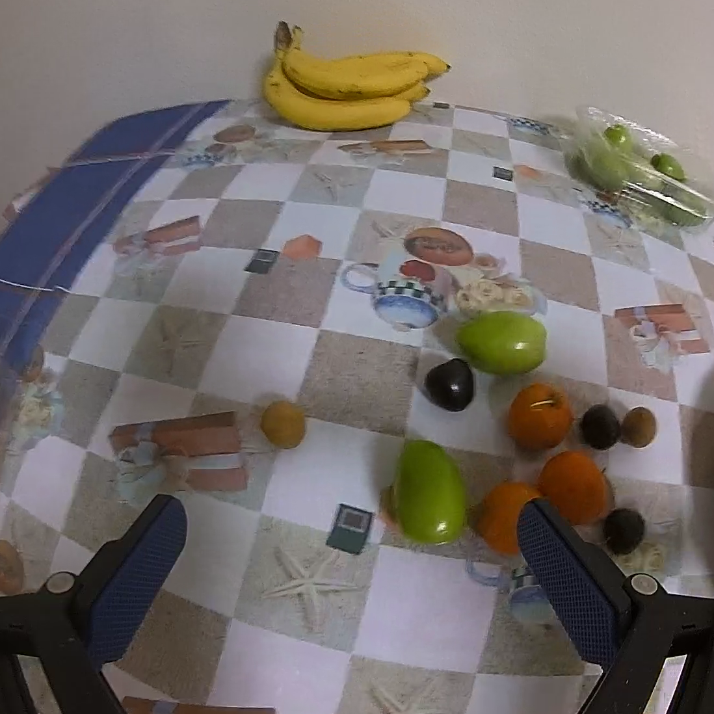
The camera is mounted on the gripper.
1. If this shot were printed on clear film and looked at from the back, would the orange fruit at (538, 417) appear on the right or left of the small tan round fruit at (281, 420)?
left
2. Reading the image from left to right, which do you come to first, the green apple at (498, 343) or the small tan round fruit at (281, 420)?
the small tan round fruit
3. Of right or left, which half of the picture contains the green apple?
right
